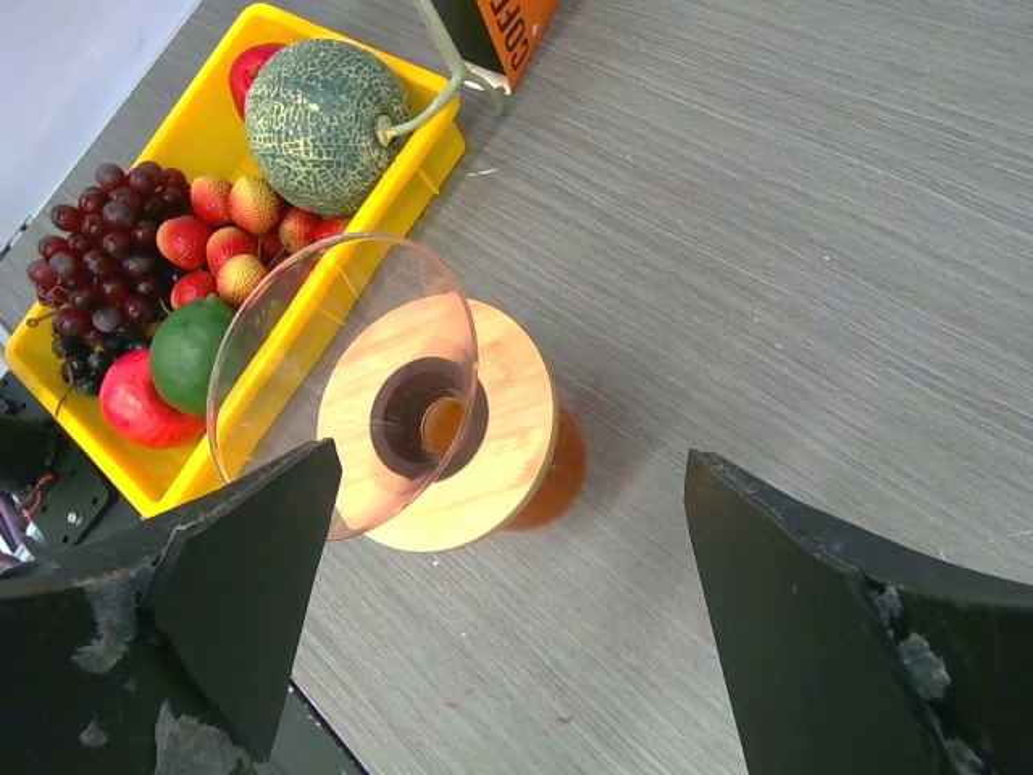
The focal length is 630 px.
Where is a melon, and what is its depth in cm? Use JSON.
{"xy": [320, 96], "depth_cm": 40.4}
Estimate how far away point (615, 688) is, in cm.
36.7
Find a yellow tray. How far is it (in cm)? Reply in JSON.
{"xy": [199, 141], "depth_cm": 54.7}
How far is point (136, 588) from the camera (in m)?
0.073
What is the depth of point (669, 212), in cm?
43.4
